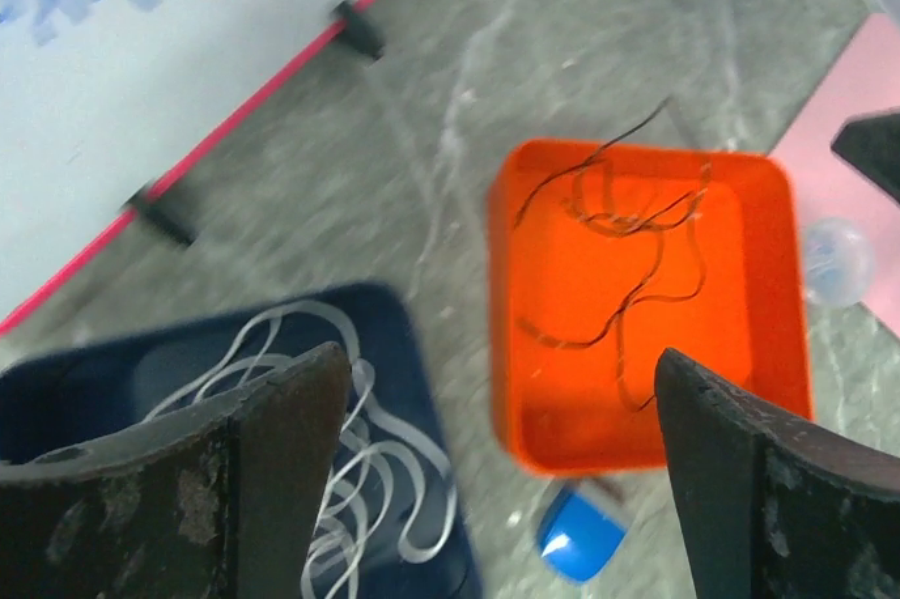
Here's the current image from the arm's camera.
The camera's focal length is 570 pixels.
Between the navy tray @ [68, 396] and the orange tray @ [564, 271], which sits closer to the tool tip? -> the orange tray
